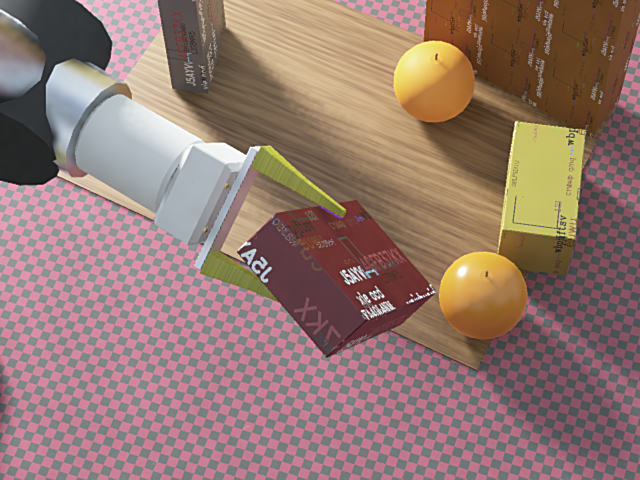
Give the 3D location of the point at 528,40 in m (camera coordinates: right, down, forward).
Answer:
(0.198, -0.190, 1.451)

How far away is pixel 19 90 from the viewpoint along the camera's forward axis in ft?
3.367

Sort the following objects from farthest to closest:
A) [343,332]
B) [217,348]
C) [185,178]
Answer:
[217,348] > [185,178] > [343,332]

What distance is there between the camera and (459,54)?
4.853 feet

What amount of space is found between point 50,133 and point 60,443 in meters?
0.407

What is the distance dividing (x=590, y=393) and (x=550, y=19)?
1.130ft

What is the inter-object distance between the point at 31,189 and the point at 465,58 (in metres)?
0.442

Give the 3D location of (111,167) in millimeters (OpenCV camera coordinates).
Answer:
(-142, -49, 1038)

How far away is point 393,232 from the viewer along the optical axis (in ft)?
4.778

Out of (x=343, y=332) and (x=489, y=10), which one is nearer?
(x=343, y=332)

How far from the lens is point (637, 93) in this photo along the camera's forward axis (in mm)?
1536

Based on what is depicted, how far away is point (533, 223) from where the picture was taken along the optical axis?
1380 millimetres

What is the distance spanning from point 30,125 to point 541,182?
54.7 cm

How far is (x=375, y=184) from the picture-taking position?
1.484 meters

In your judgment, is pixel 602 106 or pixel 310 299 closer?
pixel 310 299

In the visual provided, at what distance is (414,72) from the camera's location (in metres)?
1.467

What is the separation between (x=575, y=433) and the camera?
135.2cm
